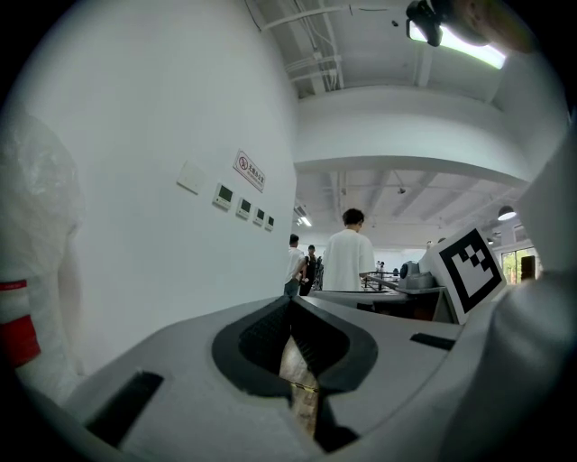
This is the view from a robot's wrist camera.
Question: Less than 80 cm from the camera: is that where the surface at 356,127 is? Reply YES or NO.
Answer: NO

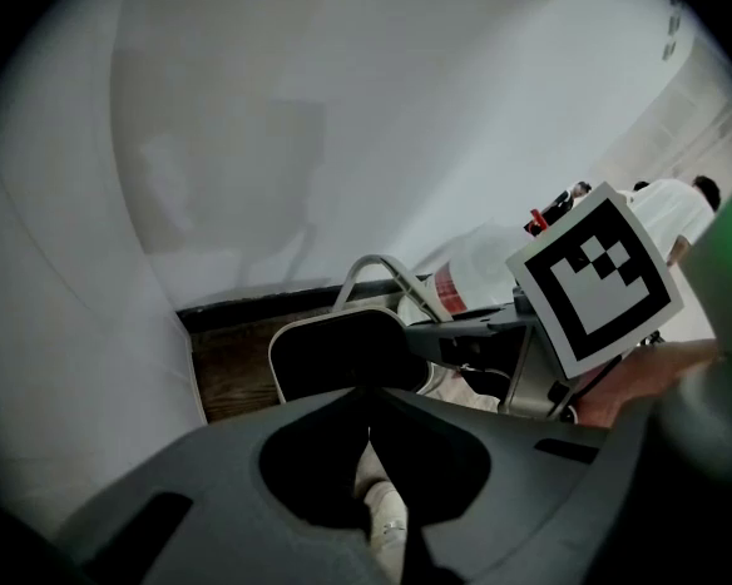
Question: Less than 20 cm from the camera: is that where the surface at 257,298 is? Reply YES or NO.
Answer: NO

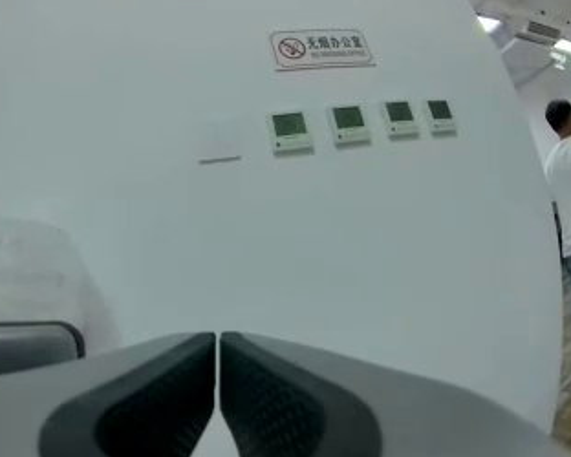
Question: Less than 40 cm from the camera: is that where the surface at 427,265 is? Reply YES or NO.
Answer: NO

